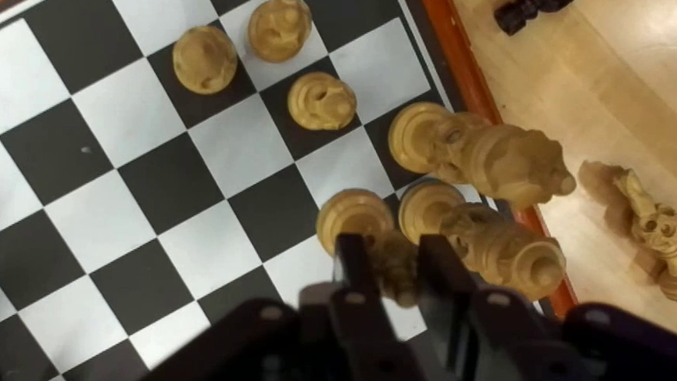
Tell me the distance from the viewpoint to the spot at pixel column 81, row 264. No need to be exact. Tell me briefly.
It's roughly 28 cm from the lens.
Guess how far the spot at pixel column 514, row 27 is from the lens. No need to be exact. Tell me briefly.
Close to 31 cm.
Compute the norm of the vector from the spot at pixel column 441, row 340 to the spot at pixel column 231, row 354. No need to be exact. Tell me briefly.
It comes to 7 cm.
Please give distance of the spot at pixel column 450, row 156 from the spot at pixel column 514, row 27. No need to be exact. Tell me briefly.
About 11 cm apart.
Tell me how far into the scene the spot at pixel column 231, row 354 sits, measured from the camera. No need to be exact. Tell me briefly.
10 cm.
